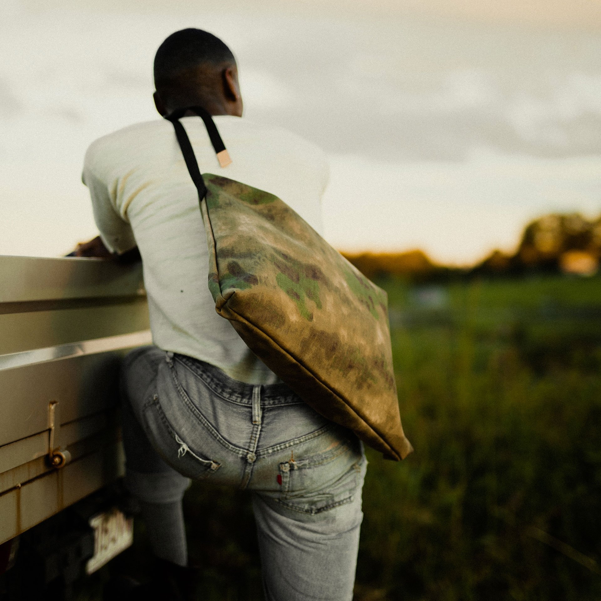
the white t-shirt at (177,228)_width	0.4 m.
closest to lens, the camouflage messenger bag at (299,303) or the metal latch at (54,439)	The camouflage messenger bag.
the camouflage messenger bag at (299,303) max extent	0.7 m.
